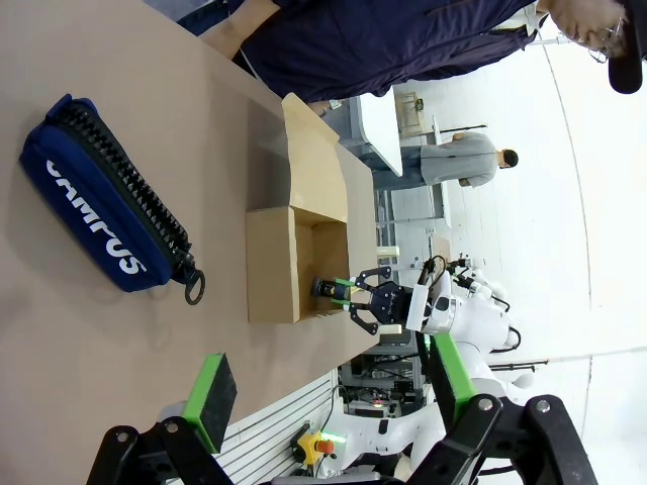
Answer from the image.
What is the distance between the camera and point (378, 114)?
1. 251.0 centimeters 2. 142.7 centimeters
2
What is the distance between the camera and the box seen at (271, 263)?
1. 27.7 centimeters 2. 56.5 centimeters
2
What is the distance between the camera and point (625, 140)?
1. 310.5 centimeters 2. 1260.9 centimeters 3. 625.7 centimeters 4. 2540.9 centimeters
1
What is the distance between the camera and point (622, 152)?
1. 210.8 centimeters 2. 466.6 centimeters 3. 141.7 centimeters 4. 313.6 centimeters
4
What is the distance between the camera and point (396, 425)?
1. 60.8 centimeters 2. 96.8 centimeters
2
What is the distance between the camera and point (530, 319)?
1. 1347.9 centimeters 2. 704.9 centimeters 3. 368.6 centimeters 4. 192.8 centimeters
3
